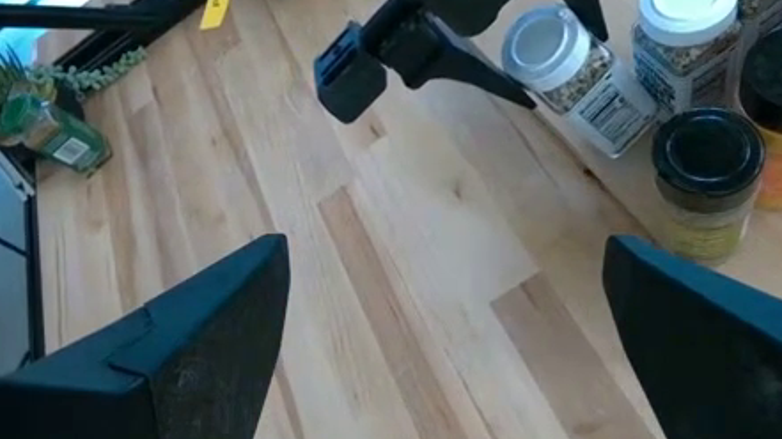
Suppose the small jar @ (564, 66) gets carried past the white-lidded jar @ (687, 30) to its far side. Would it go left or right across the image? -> Right.
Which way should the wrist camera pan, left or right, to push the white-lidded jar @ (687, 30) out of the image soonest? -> Left.
